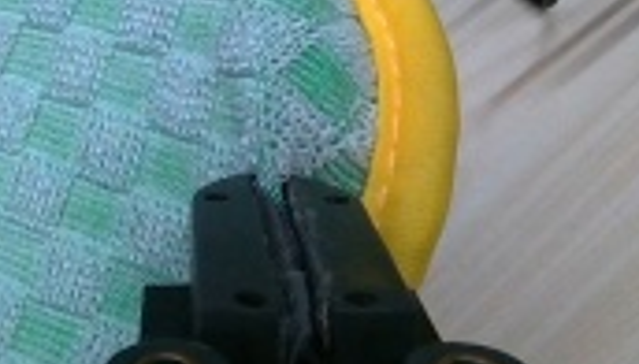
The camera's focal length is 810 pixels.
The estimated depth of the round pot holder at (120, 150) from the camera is 12.4 cm.
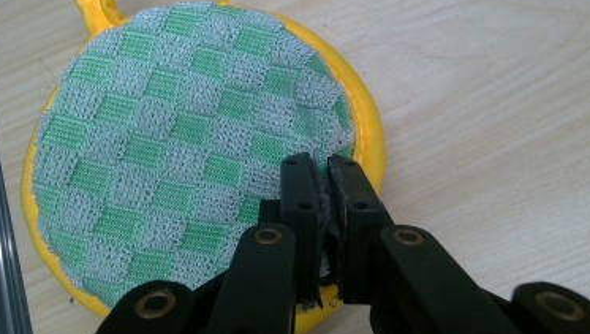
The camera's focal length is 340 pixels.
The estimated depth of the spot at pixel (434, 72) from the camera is 13.4 cm.
